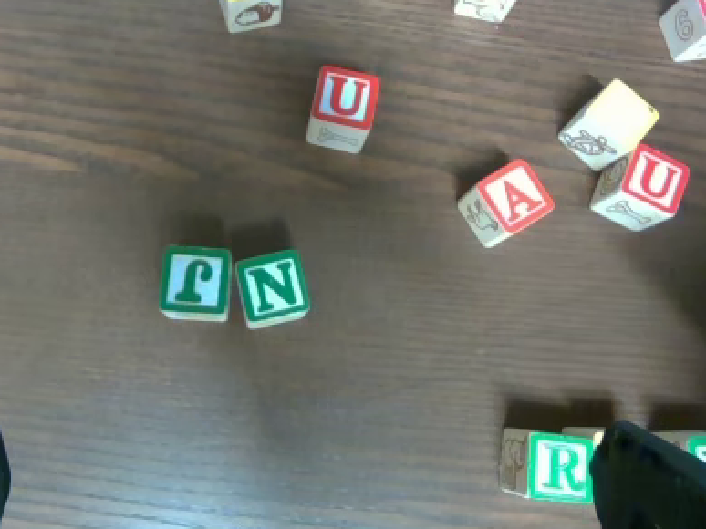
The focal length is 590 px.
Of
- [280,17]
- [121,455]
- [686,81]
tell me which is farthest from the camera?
[686,81]

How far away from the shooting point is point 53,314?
27.7 centimetres

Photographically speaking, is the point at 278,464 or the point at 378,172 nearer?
the point at 278,464

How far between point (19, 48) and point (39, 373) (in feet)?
0.573

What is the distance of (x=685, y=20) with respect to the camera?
1.147ft

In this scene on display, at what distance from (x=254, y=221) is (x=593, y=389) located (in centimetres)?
19.3

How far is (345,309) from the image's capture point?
30.2 centimetres

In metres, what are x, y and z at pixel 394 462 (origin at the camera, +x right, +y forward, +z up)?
(0.019, 0.291, -0.095)

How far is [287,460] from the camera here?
283mm

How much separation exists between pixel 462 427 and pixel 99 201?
0.214 metres

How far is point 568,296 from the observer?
32.3cm

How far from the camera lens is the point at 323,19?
33.3 centimetres

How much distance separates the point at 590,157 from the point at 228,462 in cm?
24.7

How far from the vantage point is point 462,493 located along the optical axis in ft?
0.963

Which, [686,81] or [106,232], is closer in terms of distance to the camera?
[106,232]

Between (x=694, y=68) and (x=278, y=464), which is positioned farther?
(x=694, y=68)

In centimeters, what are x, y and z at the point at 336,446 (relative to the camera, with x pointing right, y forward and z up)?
(-0.9, 28.8, -8.7)

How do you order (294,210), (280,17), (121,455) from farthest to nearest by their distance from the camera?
(280,17) > (294,210) > (121,455)

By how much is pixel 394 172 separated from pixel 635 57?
165mm

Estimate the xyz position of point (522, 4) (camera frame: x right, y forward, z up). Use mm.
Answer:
(99, 356, 154)

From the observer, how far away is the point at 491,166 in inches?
13.03

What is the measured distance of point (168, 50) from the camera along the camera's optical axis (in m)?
0.314

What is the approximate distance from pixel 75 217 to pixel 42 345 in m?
0.065
